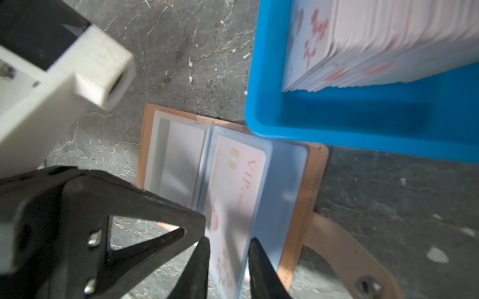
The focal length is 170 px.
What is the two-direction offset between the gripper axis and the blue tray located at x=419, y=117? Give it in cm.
right 9.7, up 6.3
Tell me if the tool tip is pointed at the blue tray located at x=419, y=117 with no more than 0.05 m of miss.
No.
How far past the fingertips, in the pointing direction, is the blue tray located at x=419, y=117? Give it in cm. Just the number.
2.3
